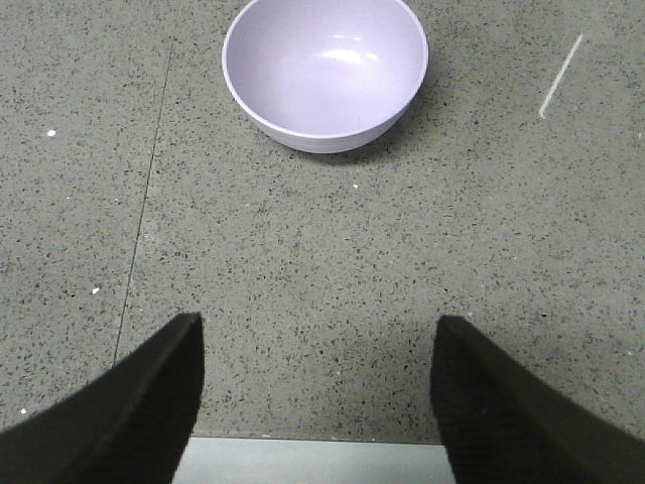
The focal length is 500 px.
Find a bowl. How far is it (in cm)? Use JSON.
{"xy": [324, 73], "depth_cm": 37.5}
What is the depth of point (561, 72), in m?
0.384
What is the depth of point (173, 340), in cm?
9.9
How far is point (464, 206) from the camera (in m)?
0.342
